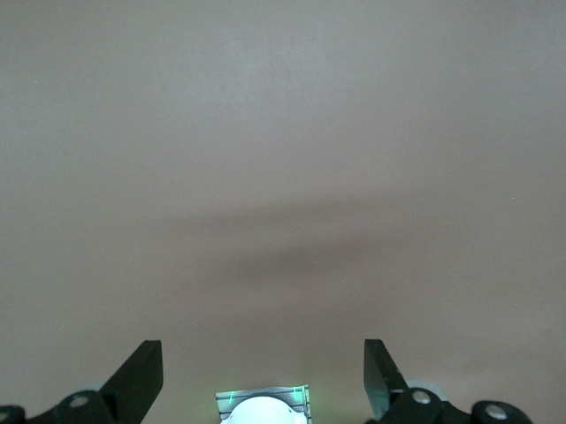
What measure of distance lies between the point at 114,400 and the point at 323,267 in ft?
1.804

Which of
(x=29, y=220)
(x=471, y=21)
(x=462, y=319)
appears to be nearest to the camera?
(x=471, y=21)

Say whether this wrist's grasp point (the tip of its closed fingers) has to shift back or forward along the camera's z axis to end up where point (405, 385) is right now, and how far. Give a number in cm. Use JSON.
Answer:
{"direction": "back", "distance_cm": 4.8}

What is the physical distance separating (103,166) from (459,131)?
619mm

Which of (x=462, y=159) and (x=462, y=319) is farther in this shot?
(x=462, y=319)

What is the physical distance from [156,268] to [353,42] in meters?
0.523

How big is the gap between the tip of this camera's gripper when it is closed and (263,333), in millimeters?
544

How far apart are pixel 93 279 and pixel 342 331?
0.491 metres

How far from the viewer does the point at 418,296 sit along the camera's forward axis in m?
0.667

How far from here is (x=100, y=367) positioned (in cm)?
69.0

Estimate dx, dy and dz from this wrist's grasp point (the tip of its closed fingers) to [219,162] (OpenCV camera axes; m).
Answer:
(-0.103, -0.155, 0.427)

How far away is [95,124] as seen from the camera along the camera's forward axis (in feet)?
1.870

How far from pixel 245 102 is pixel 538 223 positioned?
1.903 ft

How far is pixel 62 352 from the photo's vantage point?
0.679 m

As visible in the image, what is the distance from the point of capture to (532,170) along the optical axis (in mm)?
610

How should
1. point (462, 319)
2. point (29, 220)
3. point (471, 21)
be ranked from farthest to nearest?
point (462, 319) > point (29, 220) > point (471, 21)

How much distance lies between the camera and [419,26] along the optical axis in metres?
0.545

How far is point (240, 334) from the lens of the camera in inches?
26.72

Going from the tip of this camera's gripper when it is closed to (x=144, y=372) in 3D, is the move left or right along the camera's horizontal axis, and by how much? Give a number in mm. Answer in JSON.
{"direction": "left", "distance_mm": 44}

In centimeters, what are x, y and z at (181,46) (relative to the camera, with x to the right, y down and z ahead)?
(-16.6, -27.1, 54.3)

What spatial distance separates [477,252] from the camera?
25.49 inches

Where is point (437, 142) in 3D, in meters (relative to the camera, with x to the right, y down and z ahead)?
(0.264, -0.127, 0.593)

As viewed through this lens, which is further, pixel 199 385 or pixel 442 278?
pixel 199 385

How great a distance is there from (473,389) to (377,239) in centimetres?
41.4

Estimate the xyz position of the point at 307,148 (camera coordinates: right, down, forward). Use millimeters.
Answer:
(37, -115, 590)

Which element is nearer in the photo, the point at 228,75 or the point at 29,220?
the point at 228,75

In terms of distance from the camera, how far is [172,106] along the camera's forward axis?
0.566m
